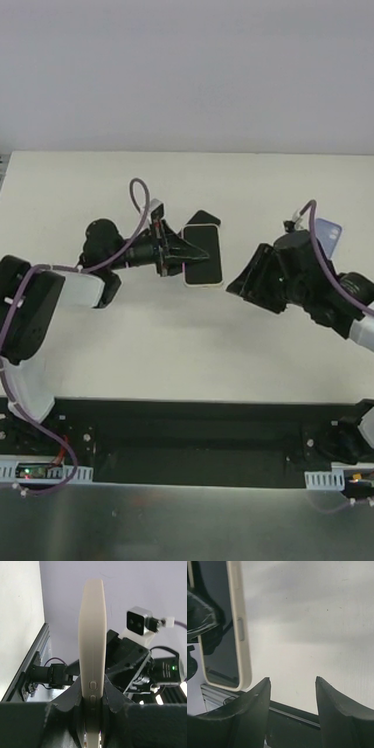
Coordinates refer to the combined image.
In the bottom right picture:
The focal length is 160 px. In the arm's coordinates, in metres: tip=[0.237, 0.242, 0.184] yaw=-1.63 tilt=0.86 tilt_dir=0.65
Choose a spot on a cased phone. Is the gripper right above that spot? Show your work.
Cased phone: at (238, 629)
Going straight down, the gripper lands at: (355, 649)
Offset right in the image ≈ -0.030 m
Offset up in the image ≈ 0.046 m
Image right, in the arm's axes = (cos(yaw), sin(yaw)) = (cos(-1.63), sin(-1.63)) = (-0.059, -0.998)
Image up, in the arm's axes = (-sin(yaw), cos(yaw)) = (0.998, -0.059)
Move = offset right × image right + offset up × image up = -0.030 × (-0.059, -0.998) + 0.046 × (0.998, -0.059) = (0.048, 0.027) m
Goal = tip + move = (0.237, 0.242) + (0.048, 0.027) = (0.285, 0.269) m
Distance to move = √(0.048² + 0.027²) = 0.055 m
Lined up (within 0.02 m)? 0.055 ≥ 0.02, so no
